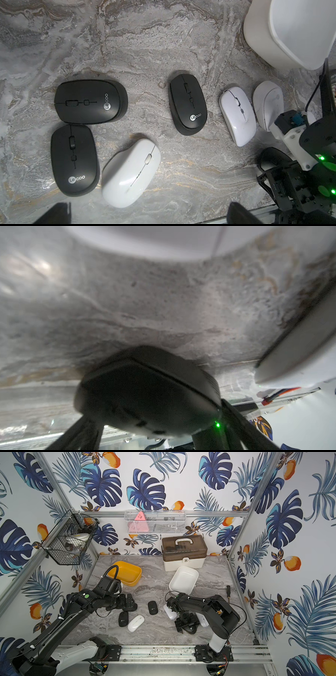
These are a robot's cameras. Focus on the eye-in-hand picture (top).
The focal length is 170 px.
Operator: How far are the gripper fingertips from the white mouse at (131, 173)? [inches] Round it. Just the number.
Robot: 6
